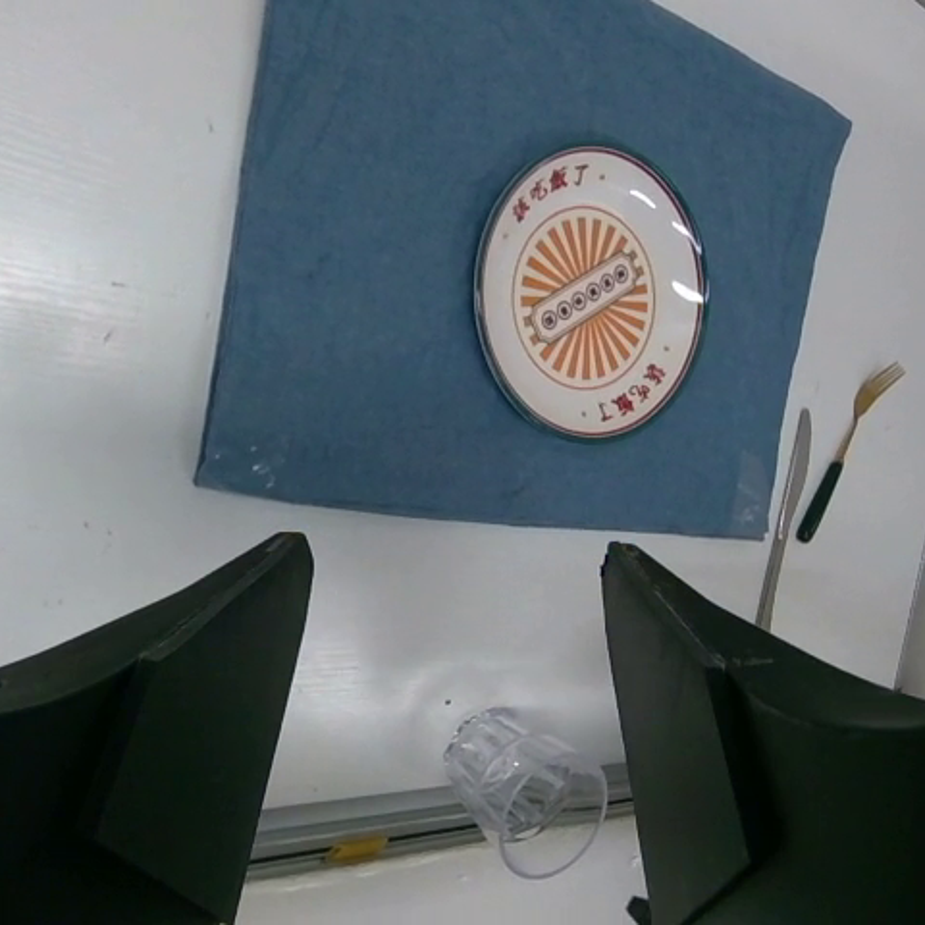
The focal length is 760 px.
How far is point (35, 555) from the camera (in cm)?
38.2
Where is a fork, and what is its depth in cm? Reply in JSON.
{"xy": [881, 380], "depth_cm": 72.1}
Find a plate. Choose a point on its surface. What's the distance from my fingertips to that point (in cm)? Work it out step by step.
Where the fingertips would meet: pixel (451, 554), depth: about 14.9 cm
Plate: pixel (590, 255), depth: about 52.1 cm
Forward = object depth - fingertip depth = 52.1 - 14.9 = 37.2 cm
Right of the fingertips: about 8.1 cm
Down from the fingertips: about -16.4 cm
Distance = sqrt(forward^2 + right^2 + down^2) = sqrt(37.2^2 + 8.1^2 + (-16.4)^2) = 41.5 cm
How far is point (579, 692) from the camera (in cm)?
58.7
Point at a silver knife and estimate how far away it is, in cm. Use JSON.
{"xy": [800, 453], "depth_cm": 67.8}
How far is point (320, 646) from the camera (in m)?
0.470
